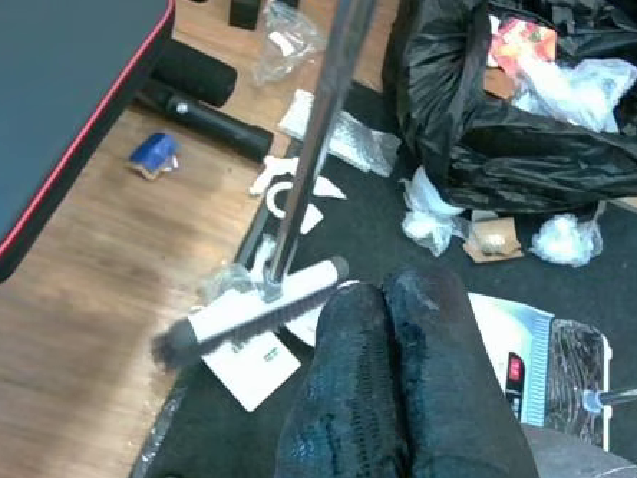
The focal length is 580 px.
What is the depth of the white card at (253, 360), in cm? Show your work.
True size ≈ 9.0 cm
Edges: (225, 386), (278, 340)
Size in pixels = √((278 - 225)² + (386 - 340)²) = 70 px
Depth = focal length × true size / size in pixels = 580 × 9.0 / 70 = 74.6 cm
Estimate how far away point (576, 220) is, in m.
0.932
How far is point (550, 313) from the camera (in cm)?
93.2
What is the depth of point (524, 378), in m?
0.863
